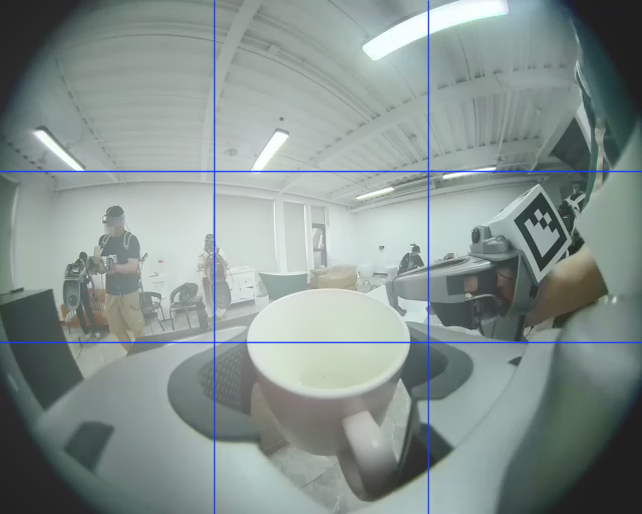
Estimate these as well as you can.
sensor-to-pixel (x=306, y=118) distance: 1.6m
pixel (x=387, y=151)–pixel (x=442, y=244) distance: 3.0m
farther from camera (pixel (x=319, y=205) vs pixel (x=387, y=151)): pixel (x=319, y=205)
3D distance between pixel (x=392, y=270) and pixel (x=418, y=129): 3.6m
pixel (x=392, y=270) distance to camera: 4.2m
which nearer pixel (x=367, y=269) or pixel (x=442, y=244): pixel (x=442, y=244)
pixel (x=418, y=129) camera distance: 1.6m
